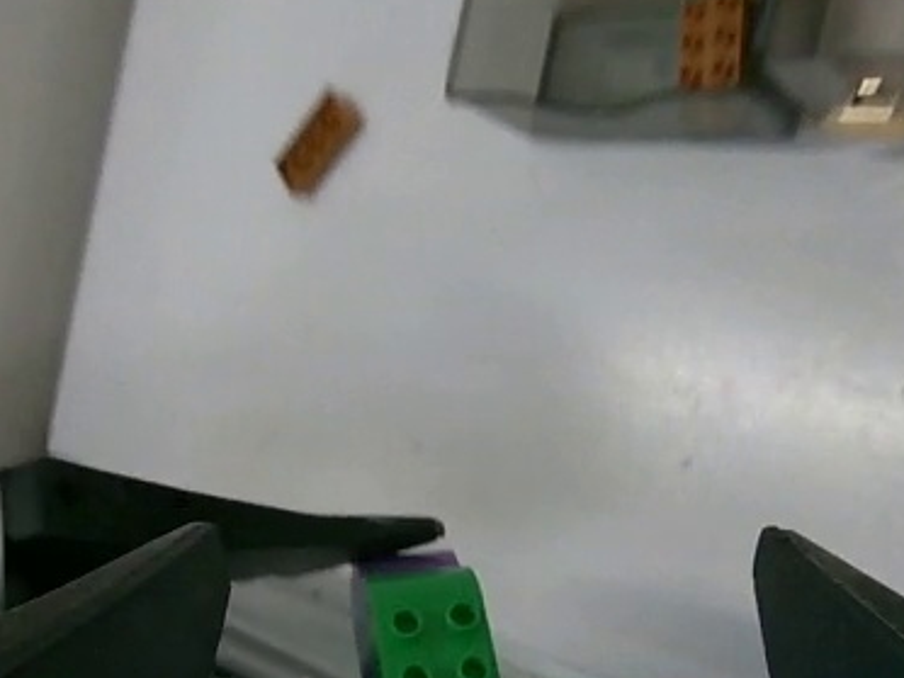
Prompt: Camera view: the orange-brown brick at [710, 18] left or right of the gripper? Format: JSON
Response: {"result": "right"}

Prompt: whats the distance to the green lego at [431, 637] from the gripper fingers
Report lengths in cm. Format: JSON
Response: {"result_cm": 12.3}

